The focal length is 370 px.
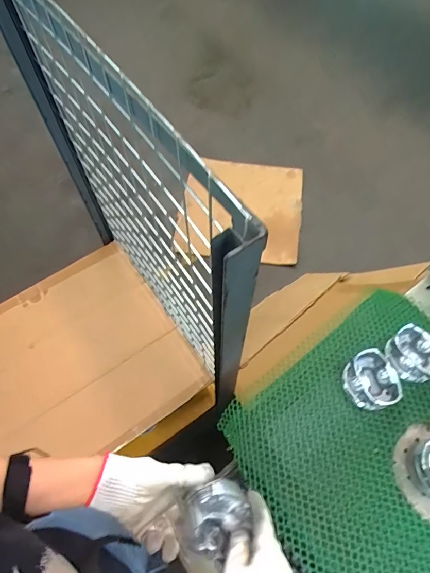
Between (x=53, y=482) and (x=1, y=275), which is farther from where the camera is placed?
(x=1, y=275)

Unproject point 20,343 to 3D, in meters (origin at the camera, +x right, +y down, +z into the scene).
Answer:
(-0.568, 0.165, 1.039)

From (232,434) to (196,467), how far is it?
0.173m

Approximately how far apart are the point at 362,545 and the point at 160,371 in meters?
0.630

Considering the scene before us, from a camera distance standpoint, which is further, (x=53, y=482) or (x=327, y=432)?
(x=327, y=432)

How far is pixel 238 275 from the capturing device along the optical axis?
35.2 cm

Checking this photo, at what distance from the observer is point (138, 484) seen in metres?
0.421

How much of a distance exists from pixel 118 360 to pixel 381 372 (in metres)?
0.703

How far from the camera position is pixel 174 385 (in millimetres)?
986

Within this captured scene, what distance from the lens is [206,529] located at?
441mm

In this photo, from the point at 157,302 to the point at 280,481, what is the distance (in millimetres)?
690

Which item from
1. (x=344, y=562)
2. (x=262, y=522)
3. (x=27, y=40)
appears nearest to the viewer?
(x=262, y=522)

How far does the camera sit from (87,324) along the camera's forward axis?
1.067m

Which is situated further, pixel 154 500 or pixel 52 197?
pixel 52 197

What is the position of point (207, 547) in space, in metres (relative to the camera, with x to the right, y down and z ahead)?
(-0.009, 0.304, 0.426)

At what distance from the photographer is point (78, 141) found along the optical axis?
2.671ft

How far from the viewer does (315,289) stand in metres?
1.314

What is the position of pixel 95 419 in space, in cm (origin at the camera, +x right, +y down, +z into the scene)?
(-31.7, 35.1, 94.7)

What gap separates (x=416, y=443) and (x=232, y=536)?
1.026 ft

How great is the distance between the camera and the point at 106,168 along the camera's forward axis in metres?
0.747

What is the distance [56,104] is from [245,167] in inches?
46.62

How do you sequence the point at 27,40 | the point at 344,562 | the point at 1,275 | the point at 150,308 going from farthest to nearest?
the point at 1,275 → the point at 150,308 → the point at 27,40 → the point at 344,562

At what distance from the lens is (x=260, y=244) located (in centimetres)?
32.9
